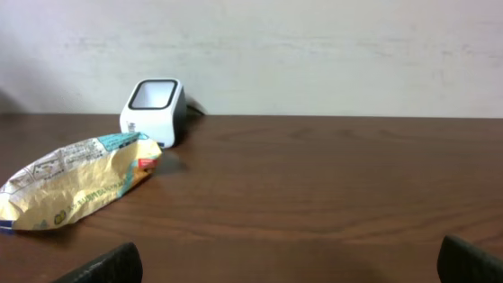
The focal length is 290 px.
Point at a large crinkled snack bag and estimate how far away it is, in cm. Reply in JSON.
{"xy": [85, 174], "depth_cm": 34.6}
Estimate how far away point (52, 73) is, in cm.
58.3
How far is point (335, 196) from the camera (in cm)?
37.9
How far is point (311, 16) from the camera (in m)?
0.510
